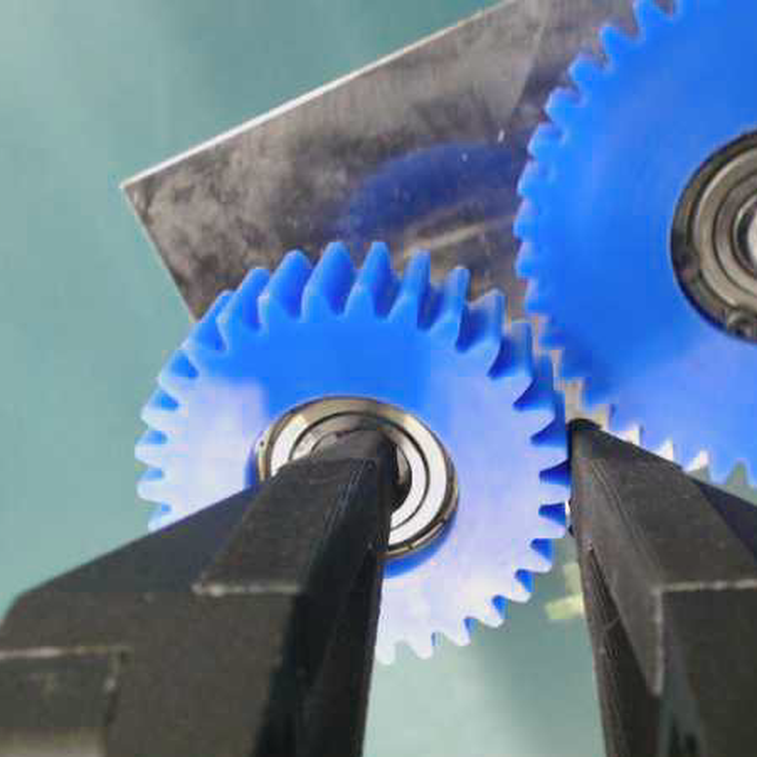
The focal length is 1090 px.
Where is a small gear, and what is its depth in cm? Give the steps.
Position in the image: (303, 357)
Opposite edges: (192, 332), (552, 539)
Size in pixels = √((552 − 192)² + (539 − 332)²) = 415 px
Real size ≈ 5.8 cm
Depth = focal length × real size ÷ size in pixels = 1090 × 5.8 ÷ 415 = 15.2 cm
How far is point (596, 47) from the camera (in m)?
0.197
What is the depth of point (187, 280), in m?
0.218
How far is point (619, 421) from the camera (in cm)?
17.8
